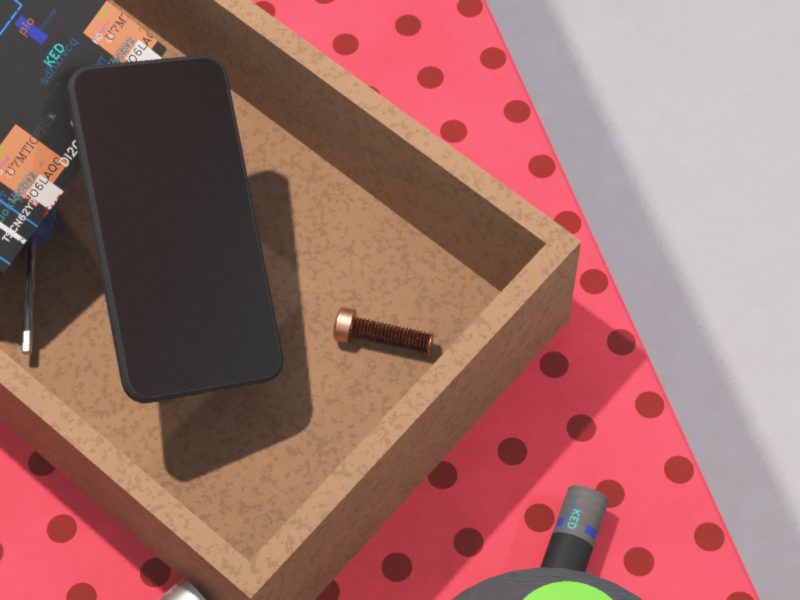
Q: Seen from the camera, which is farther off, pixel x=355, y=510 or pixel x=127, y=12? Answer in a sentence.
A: Of the two, pixel x=355, y=510 and pixel x=127, y=12, the farther is pixel x=127, y=12.
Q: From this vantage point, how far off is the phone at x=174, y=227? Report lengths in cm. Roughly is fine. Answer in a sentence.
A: The range from the camera to the phone at x=174, y=227 is 76 cm.
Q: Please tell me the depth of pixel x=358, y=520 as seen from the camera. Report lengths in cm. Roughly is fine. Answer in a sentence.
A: Seen from the camera, pixel x=358, y=520 lies at a depth of 73 cm.
